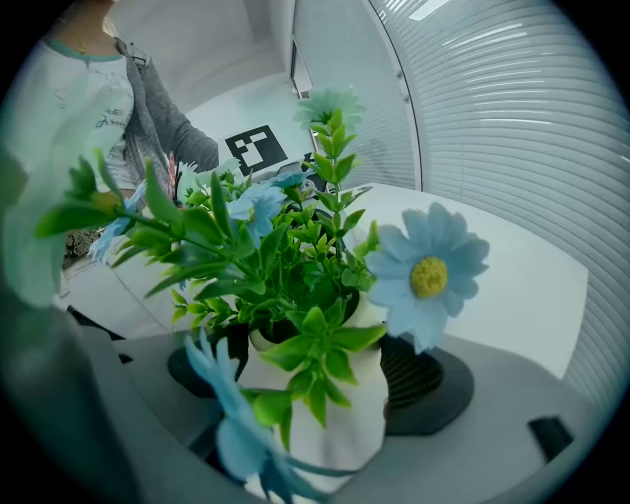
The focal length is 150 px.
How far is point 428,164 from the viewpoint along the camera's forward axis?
43.6 centimetres

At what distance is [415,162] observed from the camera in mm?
463

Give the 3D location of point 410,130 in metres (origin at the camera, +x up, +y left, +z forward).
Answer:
(0.438, -0.347, 0.405)

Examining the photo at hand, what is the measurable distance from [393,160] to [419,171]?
20.0 centimetres

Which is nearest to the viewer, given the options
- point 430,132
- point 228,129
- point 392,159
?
point 430,132

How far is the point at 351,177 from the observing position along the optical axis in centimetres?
115.1

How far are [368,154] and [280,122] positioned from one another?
1858 millimetres

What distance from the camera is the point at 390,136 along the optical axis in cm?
54.9

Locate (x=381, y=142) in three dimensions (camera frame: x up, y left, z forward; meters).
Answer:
(0.550, -0.336, 0.629)

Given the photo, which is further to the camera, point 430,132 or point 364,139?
point 364,139

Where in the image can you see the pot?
[338,425]

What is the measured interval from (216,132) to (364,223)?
2717mm

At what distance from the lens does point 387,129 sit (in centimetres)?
54.1

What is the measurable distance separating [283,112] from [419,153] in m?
2.29

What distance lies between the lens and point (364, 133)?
71.9cm

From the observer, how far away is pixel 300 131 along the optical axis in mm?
1898

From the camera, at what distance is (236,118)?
165.0 centimetres

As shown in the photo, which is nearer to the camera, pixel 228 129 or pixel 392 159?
pixel 392 159
